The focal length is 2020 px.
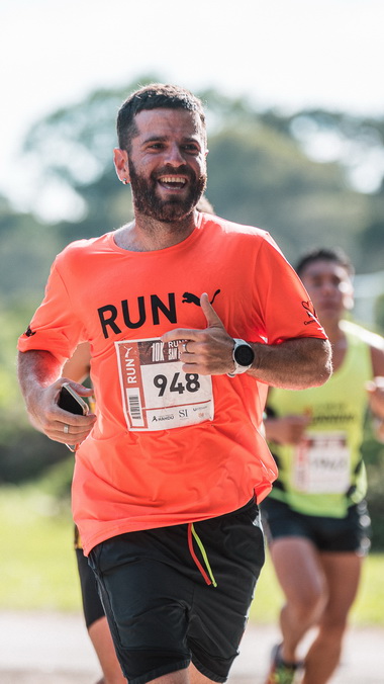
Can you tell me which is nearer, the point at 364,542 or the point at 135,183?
the point at 135,183

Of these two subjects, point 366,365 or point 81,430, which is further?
point 366,365

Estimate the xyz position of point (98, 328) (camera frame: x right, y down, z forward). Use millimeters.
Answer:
(-289, -42, 6254)

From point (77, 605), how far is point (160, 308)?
10663mm

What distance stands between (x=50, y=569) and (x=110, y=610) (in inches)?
566

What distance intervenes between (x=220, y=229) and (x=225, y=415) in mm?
610

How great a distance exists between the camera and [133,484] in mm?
6172

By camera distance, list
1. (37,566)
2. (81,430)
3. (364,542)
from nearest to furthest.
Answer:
(81,430) → (364,542) → (37,566)

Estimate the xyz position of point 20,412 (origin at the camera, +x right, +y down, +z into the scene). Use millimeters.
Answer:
(-3168, 1299, 37375)

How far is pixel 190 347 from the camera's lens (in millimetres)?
5586

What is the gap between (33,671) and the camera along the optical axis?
11961 mm

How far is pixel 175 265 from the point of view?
6184mm

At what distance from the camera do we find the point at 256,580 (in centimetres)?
636

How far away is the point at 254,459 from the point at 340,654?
3769 millimetres

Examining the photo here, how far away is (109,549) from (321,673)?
3.80 metres

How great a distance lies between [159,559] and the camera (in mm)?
6039

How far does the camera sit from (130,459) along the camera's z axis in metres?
6.19

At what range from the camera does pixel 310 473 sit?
10.4 metres

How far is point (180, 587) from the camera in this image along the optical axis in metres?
6.00

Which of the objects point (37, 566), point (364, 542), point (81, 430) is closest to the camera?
point (81, 430)

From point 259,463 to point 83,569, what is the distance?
107cm

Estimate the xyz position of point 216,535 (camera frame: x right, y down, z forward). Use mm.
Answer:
(75, 588, 6145)
